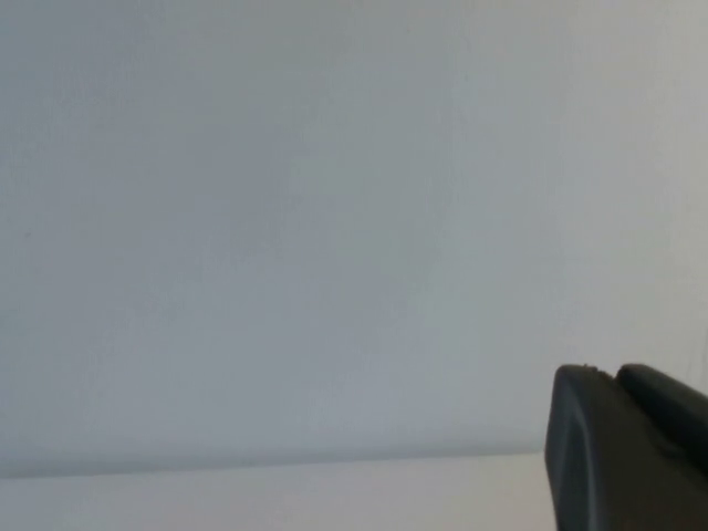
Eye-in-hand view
### What's the camera depth reading for pixel 585,396?
96 mm

### Compute the depth of pixel 701,433 in camera coordinates.
85 mm

### the depth at pixel 39,294?
718 mm

### What's the distance to pixel 527,240 from the camera position?
716 mm

